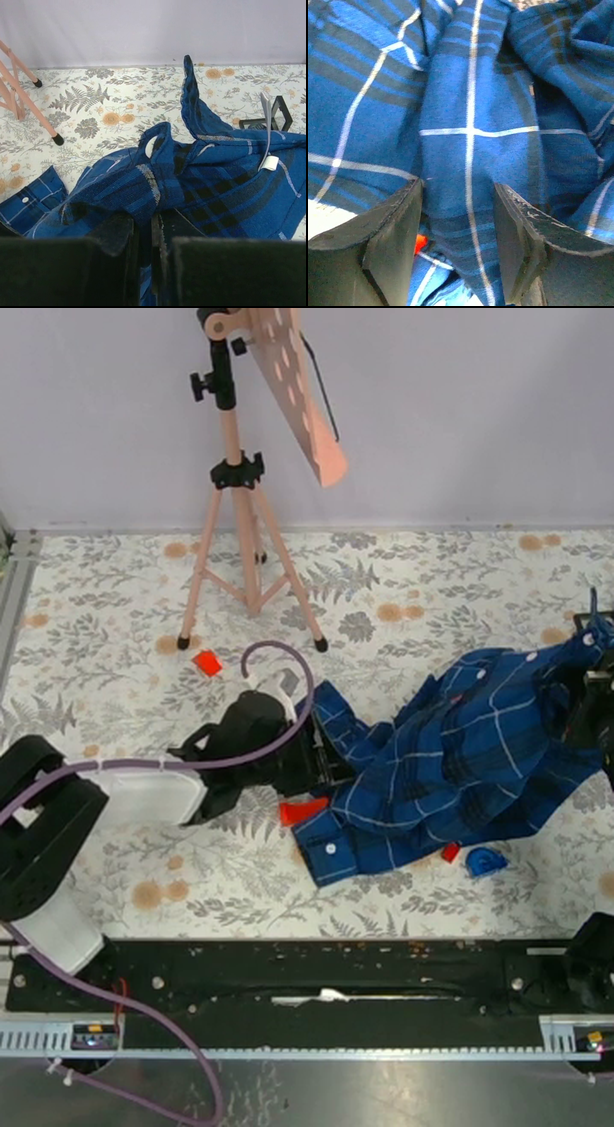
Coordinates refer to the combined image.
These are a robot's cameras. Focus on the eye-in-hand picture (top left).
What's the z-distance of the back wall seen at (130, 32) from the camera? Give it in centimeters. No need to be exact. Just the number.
69
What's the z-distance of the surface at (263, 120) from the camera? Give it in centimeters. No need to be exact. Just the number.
62
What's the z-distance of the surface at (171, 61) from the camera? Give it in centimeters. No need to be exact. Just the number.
75
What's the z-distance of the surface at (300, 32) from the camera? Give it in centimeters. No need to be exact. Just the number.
67
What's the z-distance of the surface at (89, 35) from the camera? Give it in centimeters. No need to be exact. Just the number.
70
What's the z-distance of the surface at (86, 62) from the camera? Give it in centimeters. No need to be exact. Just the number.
77
